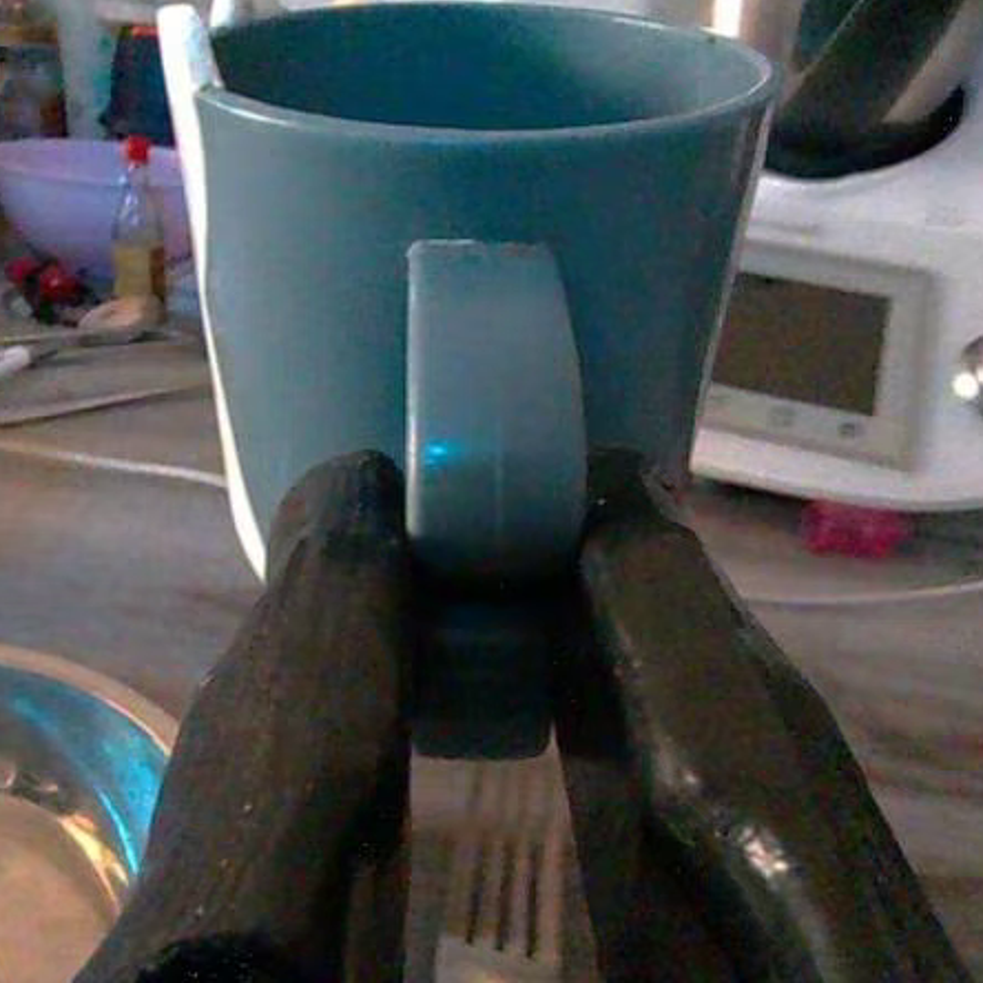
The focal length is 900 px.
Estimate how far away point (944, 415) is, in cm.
32.8
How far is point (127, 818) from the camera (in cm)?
18.0
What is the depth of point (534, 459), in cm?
7.4
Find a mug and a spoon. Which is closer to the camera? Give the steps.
Mug: pixel (468, 209), depth: about 9.1 cm
Spoon: pixel (118, 319), depth: about 47.7 cm
Compare the depths: 9.1 < 47.7
Closer: mug
